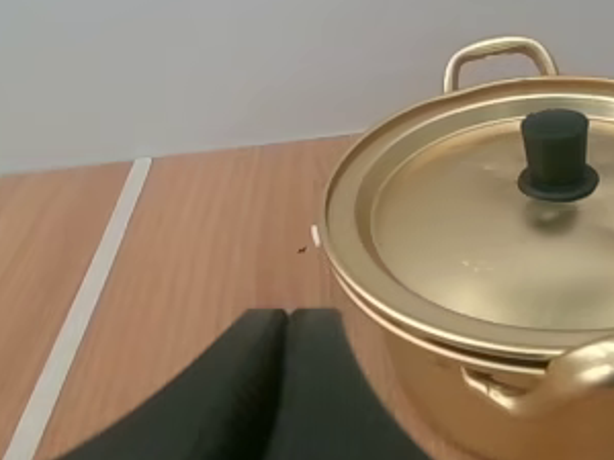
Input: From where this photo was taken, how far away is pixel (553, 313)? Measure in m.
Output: 0.233
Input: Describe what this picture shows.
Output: A gold-colored pot with its lid on sits on a brown wood-look surface in front of a pale wall, with a blurry dark shape in the foreground.
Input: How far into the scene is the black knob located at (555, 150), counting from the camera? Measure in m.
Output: 0.260
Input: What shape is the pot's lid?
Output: Round
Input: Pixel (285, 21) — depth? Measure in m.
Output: 0.453
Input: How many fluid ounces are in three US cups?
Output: 24 fluid ounces
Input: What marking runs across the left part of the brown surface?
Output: A straight white stripe runs across it.
